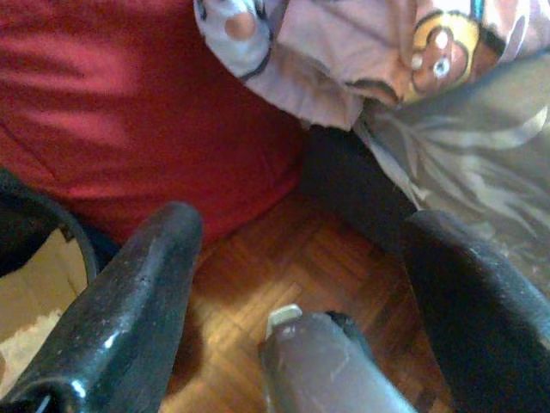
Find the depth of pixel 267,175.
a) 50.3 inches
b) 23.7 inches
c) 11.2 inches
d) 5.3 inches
b) 23.7 inches
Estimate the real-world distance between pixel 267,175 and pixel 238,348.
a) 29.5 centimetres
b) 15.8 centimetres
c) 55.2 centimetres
a) 29.5 centimetres
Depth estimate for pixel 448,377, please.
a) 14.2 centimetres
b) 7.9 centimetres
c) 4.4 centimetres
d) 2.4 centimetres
b) 7.9 centimetres
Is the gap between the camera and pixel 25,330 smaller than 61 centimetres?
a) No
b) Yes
b) Yes
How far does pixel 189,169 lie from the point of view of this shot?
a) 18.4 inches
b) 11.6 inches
a) 18.4 inches
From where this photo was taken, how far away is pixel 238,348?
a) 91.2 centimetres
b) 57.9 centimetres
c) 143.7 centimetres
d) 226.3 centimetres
b) 57.9 centimetres
